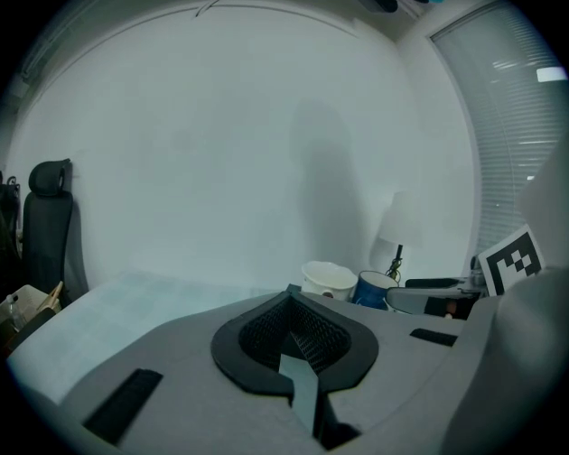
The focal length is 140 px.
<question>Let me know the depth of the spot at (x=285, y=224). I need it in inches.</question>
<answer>The spot at (x=285, y=224) lies at roughly 15.3 in from the camera.</answer>
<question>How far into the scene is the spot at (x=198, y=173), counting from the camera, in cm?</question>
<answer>The depth of the spot at (x=198, y=173) is 32.0 cm.</answer>
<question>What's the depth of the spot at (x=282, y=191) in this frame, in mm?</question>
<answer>From the lens, the spot at (x=282, y=191) is about 373 mm away.</answer>
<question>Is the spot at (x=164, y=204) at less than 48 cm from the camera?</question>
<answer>yes</answer>
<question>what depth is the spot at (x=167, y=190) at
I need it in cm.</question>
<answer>Seen from the camera, the spot at (x=167, y=190) lies at a depth of 30.8 cm.</answer>
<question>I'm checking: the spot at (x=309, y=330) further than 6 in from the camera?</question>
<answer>no</answer>
